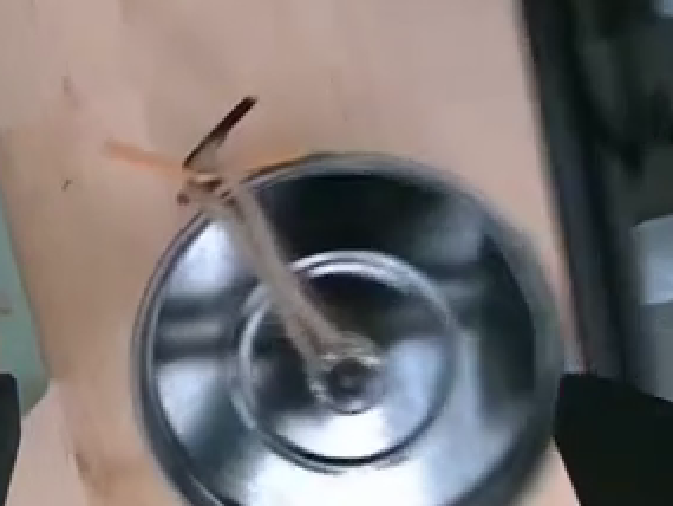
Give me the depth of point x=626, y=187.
The depth at point x=626, y=187 is 221 mm.
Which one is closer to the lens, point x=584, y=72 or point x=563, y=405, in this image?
Of point x=584, y=72 and point x=563, y=405, the camera is closer to point x=563, y=405.
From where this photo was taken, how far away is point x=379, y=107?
The camera is separated from point x=379, y=107 by 214 mm.
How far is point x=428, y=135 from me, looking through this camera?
Looking through the camera, point x=428, y=135 is about 216 mm away.
